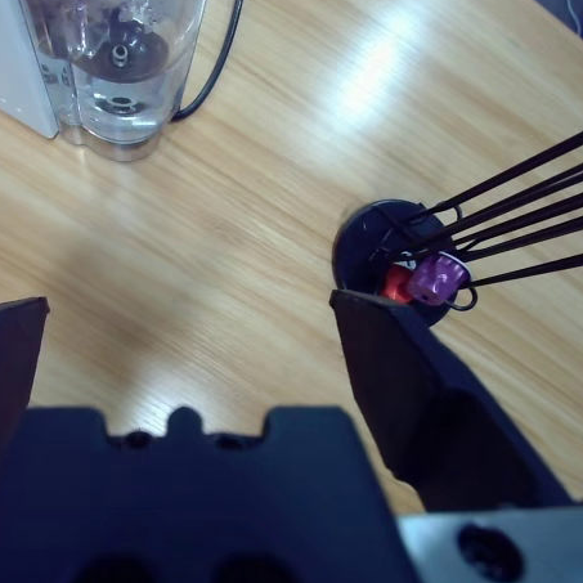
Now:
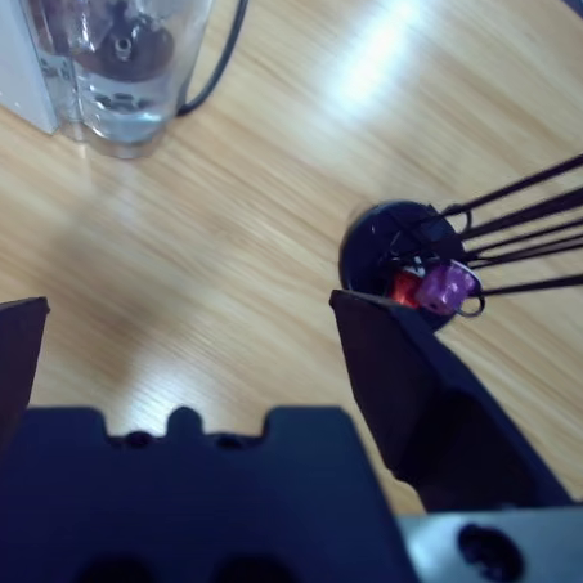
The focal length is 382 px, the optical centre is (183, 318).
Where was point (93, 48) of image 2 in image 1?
[91, 55]
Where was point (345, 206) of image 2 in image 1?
[338, 206]
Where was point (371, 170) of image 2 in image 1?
[362, 172]
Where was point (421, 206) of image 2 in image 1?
[411, 204]
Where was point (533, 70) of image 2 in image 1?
[519, 74]
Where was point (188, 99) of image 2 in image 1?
[183, 105]
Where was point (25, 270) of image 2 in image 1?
[26, 270]
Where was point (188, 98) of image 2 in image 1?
[183, 104]
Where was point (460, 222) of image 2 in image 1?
[449, 217]
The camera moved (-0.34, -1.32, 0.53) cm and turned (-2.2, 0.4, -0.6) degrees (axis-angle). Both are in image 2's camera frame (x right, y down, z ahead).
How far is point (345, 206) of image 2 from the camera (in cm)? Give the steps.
Match in image 1: (338, 206)
Lens distortion: small
Corrected for the turn = (338, 206) rotated by (2.2, -0.4, 0.6) degrees = (338, 192)
Parallax in y = 192 - 206 = -14 px
Pixels from centre = 192 - 318 = -126 px
Depth = (focal length · move down - pixels from centre · move ahead) / parallax = (382 · (-1.32) - (-126) · 0.53) / (-14) = (-504.24 - (-66.78)) / (-14) = -437.46 / (-14) = 31.2 cm
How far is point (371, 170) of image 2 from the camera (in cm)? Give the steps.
Match in image 1: (362, 172)
Lens distortion: small
Corrected for the turn = (362, 172) rotated by (2.2, -0.4, 0.6) degrees = (363, 157)
Parallax in y = 157 - 170 = -13 px
Pixels from centre = 157 - 318 = -161 px
Depth = (focal length · move down - pixels from centre · move ahead) / parallax = (382 · (-1.32) - (-161) · 0.53) / (-13) = (-504.24 - (-85.33)) / (-13) = -418.91 / (-13) = 32.2 cm
